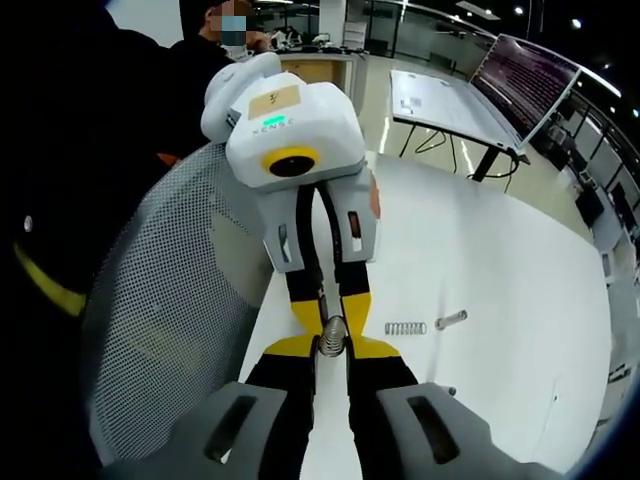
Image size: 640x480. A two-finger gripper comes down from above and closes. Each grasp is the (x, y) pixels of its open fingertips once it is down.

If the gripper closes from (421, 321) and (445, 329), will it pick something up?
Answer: No

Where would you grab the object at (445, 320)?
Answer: [[446, 301], [451, 341]]

